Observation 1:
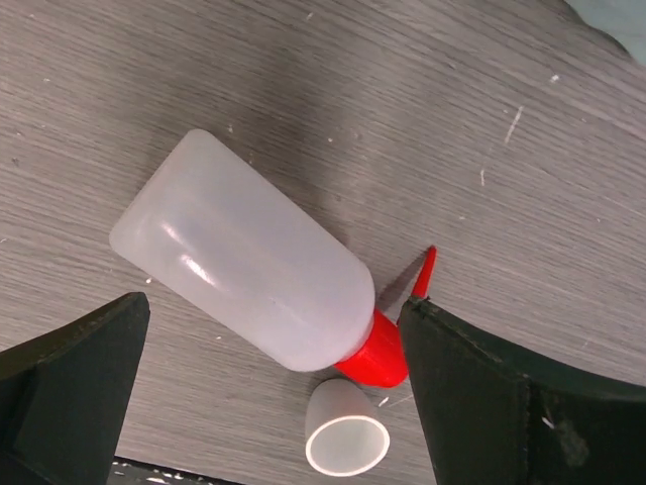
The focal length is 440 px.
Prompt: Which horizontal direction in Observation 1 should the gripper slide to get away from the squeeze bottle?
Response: Right.

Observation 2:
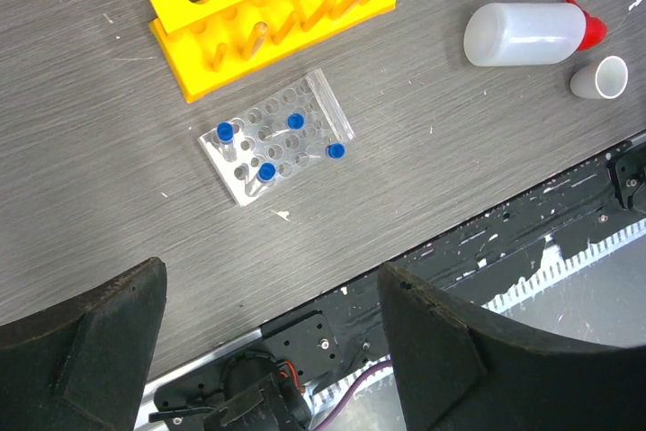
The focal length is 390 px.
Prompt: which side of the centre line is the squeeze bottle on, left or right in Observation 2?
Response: Right.

